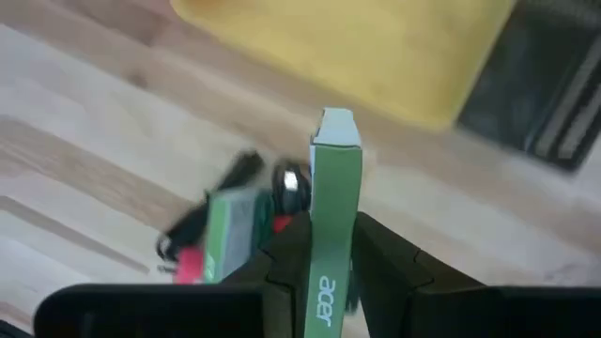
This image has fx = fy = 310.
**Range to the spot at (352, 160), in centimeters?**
About 9 cm.

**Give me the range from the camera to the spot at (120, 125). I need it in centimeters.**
I'd say 33 cm.

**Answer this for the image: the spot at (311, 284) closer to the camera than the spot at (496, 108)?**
yes

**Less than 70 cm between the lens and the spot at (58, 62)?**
yes

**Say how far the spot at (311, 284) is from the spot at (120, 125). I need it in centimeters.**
It comes to 31 cm.

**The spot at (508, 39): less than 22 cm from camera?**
no

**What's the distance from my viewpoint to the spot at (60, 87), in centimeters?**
Estimated at 33 cm.

